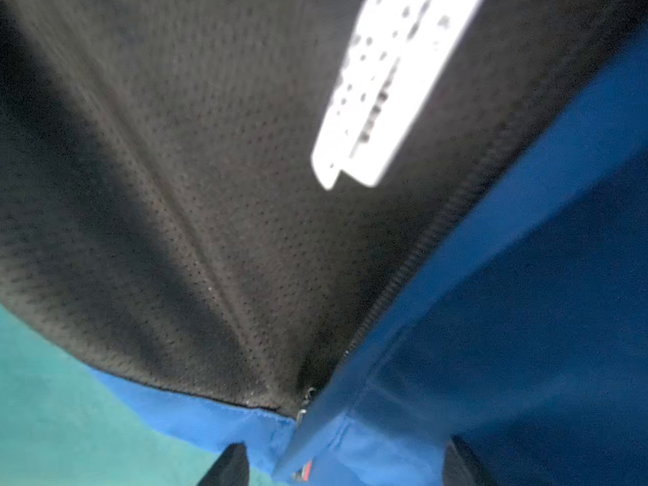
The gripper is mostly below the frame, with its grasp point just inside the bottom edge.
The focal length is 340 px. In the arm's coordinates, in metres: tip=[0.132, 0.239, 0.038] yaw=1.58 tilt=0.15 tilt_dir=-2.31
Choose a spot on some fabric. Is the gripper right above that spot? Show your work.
Fabric: pixel (163, 99)
Going straight down, the gripper lands at: (336, 425)
Gap right in the picture ≈ -0.029 m
Gap up in the picture ≈ 0.085 m
Picture right, in the arm's axes = (cos(yaw), sin(yaw)) = (cos(1.58), sin(1.58)) = (-0.009, 1.000)
Picture up, in the arm's axes = (-sin(yaw), cos(yaw)) = (-1.000, -0.009)
Move = gap right * picture right + gap up * picture up = -0.029 * (-0.009, 1.000) + 0.085 * (-1.000, -0.009) = (-0.085, -0.030) m
New position = tip + move = (0.132, 0.239) + (-0.085, -0.030) = (0.047, 0.209) m
Length of the move = sqrt((-0.085)^2 + (-0.030)^2) = 0.090 m
Lined up (within 0.02 m)? 0.090 >= 0.02, so no
